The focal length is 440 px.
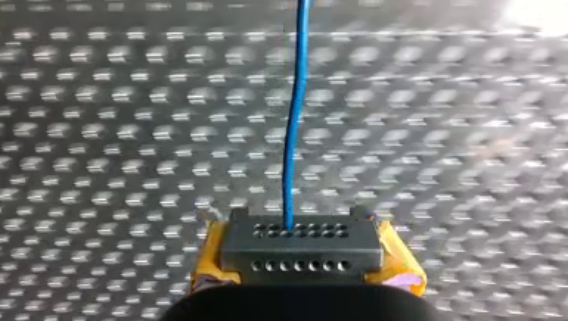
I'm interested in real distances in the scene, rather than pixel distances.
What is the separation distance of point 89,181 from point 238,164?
88mm

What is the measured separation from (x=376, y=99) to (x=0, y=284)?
10.41 inches

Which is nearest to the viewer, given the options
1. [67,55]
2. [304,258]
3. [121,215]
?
[304,258]

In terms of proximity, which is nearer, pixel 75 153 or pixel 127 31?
pixel 127 31

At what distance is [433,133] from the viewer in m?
0.220

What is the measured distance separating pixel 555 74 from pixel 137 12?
197 millimetres

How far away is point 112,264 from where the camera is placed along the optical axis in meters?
0.272

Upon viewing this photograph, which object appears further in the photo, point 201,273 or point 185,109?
point 185,109

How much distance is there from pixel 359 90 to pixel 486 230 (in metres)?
0.102

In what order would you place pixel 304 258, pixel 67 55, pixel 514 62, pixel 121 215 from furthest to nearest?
pixel 121 215
pixel 67 55
pixel 514 62
pixel 304 258

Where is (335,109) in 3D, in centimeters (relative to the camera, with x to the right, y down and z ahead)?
(2.6, -2.5, 22.2)

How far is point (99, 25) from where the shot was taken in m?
0.222

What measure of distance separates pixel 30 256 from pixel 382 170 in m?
0.221

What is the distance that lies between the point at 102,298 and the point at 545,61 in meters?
0.280

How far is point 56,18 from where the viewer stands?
0.224 m

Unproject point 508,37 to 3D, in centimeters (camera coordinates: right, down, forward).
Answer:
(10.1, -5.5, 20.0)

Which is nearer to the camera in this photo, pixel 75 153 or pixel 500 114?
pixel 500 114

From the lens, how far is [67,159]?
0.822 ft

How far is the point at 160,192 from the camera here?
25.1cm

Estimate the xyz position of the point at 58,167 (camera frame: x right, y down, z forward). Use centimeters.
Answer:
(-12.6, 0.4, 25.2)

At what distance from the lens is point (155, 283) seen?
274 millimetres

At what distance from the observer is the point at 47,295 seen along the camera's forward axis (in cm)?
28.6

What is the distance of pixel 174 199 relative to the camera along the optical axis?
0.828 feet
